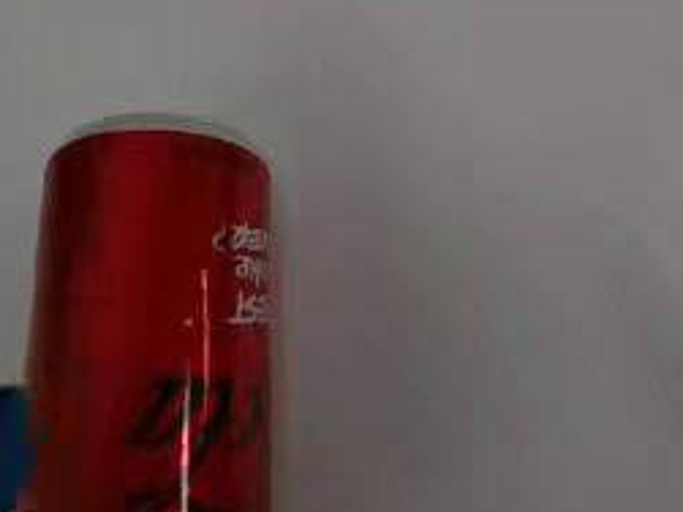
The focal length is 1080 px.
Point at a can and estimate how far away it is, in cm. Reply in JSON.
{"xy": [151, 382], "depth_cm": 21.1}
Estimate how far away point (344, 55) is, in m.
0.294
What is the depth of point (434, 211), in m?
0.273
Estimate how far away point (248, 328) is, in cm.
22.8
